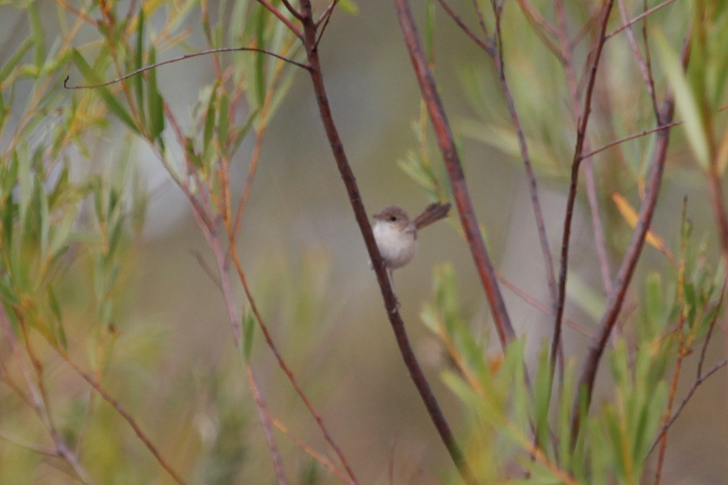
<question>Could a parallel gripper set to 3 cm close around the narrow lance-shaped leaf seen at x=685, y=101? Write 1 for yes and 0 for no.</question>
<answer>1</answer>
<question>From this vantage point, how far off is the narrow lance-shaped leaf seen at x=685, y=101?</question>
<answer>About 73.1 cm.</answer>
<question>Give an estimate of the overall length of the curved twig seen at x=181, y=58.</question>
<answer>About 20.8 cm.</answer>
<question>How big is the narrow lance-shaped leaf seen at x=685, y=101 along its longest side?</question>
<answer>About 9.0 cm.</answer>
